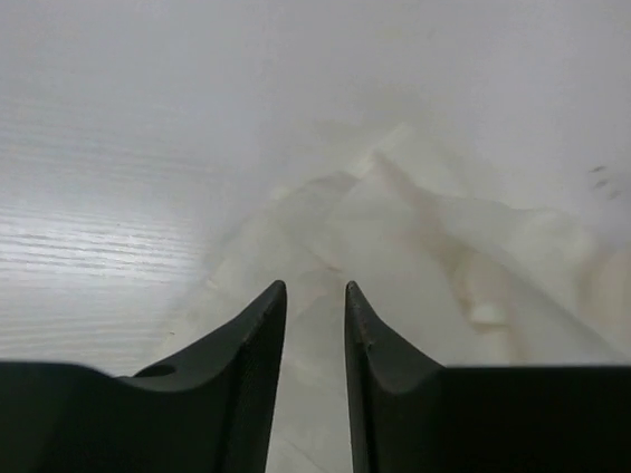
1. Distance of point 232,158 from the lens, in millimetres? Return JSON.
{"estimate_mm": 260}
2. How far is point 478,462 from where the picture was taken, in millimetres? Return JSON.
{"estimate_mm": 29}
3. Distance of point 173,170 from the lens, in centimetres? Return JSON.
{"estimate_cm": 25.2}
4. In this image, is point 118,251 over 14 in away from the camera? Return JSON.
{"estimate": false}
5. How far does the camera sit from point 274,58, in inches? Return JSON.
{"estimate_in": 10.6}
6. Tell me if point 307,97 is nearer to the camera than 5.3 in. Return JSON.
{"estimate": false}
